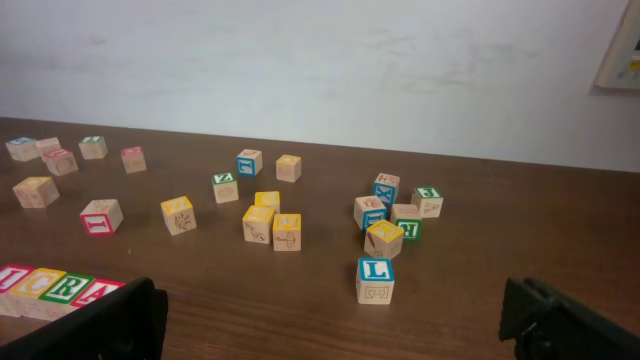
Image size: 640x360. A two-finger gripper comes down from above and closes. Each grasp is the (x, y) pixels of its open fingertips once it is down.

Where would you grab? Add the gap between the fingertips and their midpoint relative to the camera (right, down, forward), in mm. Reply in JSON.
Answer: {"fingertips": [[199, 192], [252, 195]], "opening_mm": 75, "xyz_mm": [-128, 21, 457]}

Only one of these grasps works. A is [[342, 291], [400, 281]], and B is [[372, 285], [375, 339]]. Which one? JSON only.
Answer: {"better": "A", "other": "finger_hits_object"}

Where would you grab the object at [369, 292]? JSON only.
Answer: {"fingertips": [[344, 286], [399, 288]]}

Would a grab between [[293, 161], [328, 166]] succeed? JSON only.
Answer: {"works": false, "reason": "misses"}

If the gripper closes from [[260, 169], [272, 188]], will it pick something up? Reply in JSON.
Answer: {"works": false, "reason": "misses"}

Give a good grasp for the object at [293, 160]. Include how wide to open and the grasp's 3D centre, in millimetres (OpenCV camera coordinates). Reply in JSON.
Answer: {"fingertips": [[270, 171], [306, 177]], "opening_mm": 61, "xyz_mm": [-45, -7, 512]}

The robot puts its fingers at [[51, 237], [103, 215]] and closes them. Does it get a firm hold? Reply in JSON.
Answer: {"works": false, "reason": "finger_hits_object"}

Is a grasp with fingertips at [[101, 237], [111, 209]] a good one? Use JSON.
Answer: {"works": true}

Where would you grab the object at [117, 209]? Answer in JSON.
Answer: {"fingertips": [[79, 234], [128, 213]]}

